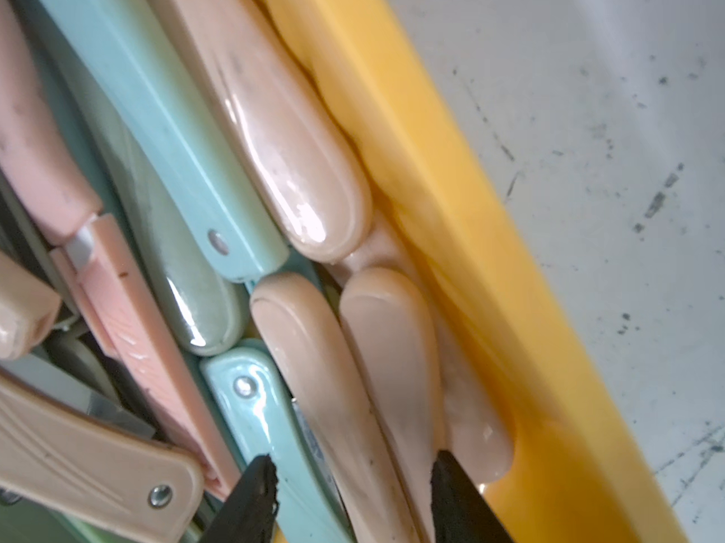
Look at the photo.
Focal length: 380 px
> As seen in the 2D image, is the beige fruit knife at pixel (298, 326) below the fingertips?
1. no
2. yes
1
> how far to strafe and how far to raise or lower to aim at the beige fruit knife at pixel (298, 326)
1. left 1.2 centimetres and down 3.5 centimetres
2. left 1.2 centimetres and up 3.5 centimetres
2
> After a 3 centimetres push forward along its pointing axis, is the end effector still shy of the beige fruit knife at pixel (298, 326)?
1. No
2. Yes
1
